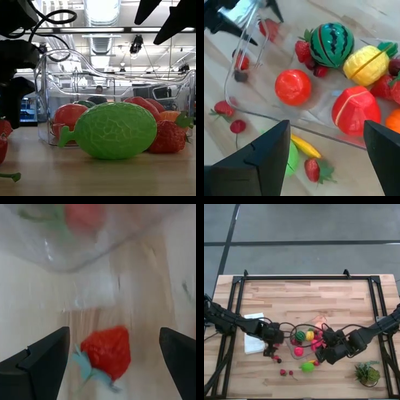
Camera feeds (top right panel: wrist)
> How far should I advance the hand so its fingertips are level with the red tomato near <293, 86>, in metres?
0.143 m
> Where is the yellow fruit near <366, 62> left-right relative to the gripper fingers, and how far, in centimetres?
5.3 cm to the right
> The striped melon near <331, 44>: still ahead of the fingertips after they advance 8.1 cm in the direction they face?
Yes
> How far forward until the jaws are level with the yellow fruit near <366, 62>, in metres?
0.128 m
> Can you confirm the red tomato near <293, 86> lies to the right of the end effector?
No
